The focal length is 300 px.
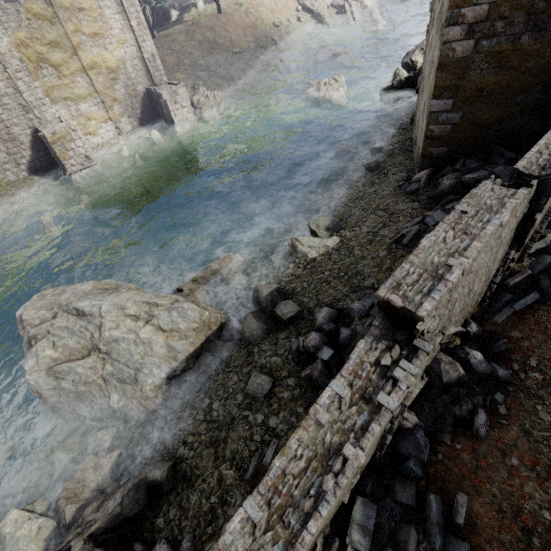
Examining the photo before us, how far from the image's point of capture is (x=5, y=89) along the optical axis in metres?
20.3

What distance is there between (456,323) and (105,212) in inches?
845

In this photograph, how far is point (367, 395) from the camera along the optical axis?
466 centimetres

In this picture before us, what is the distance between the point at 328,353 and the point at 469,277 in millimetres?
3565

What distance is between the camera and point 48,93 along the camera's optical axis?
71.5 ft

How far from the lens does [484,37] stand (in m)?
9.22

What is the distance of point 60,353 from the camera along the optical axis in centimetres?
989

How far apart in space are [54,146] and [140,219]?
8.78 metres

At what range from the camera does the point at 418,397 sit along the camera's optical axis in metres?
6.26

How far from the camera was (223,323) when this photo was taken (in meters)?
10.2

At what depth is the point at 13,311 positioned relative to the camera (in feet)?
50.7

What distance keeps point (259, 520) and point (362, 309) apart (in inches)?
206

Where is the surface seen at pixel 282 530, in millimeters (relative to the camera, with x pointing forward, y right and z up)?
(4023, 89, -3386)

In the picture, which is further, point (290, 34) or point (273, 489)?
point (290, 34)

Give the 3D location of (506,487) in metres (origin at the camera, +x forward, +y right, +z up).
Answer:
(5.12, 3.93, -3.60)

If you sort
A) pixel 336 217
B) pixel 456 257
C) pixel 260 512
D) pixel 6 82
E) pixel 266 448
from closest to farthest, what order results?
pixel 260 512
pixel 456 257
pixel 266 448
pixel 336 217
pixel 6 82

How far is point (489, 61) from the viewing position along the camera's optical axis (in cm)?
956

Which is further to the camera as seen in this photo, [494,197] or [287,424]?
[287,424]

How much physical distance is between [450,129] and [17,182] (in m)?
28.7

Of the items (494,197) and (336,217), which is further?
(336,217)

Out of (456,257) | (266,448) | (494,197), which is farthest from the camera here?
(266,448)

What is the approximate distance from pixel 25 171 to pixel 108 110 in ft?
26.2

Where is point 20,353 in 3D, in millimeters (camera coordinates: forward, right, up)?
(13616, -11545, -3543)
